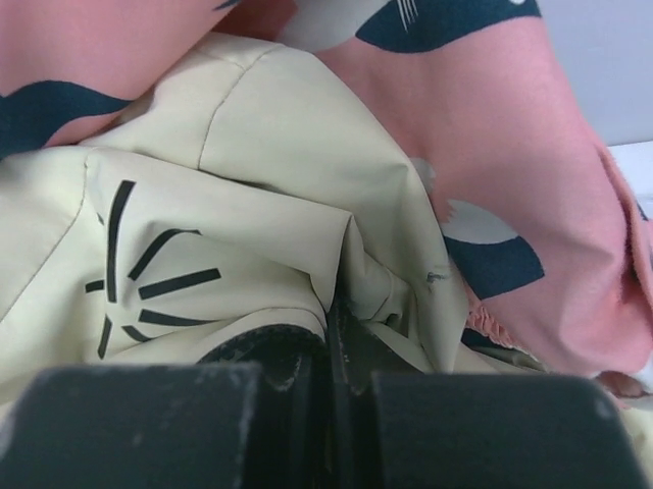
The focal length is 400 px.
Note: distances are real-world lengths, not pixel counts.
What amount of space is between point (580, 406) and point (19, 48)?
0.443 feet

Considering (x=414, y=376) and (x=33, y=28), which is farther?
(x=33, y=28)

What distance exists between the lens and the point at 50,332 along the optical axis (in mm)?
117

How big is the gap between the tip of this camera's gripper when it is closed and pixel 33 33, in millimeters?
114

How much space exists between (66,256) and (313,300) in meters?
0.07

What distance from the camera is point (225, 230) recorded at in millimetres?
106

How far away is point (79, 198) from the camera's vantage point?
0.376 ft

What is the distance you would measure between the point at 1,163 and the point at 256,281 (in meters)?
0.08

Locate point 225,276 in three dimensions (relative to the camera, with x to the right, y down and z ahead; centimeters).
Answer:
(-2.9, 0.8, 11.2)

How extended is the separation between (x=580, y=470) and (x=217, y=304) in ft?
0.32

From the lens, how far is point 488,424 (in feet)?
0.10

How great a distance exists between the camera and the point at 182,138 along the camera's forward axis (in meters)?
0.11

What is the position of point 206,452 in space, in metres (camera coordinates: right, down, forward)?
(-0.009, 0.016, 0.031)

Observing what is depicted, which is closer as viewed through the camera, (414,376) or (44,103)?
(414,376)

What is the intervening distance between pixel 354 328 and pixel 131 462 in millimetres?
76

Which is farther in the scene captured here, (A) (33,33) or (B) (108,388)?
(A) (33,33)

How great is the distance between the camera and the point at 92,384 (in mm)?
34

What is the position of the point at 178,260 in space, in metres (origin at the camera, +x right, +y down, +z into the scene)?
(-0.042, 0.003, 0.112)

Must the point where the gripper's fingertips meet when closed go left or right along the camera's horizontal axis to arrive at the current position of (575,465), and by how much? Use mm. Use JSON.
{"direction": "right", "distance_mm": 20}

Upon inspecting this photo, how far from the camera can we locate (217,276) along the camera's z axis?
0.11 m

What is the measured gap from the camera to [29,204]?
115 millimetres

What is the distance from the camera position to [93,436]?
1.23 inches

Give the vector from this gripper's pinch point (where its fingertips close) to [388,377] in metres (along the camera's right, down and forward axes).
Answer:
(0.007, -0.007, -0.115)

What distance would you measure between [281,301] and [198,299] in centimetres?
2.4
